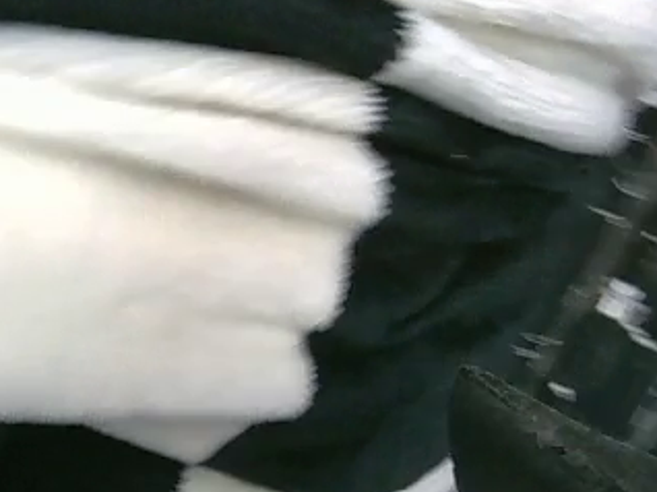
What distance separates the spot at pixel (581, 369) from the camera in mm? 466 mm
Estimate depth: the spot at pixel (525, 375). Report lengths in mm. 456 mm
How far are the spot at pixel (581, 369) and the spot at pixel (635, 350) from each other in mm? 35 mm
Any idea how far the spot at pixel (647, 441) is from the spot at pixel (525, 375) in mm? 91 mm
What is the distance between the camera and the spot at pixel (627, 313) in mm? 471 mm
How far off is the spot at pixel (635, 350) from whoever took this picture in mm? 476 mm
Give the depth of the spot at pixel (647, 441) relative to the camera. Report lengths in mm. 485 mm
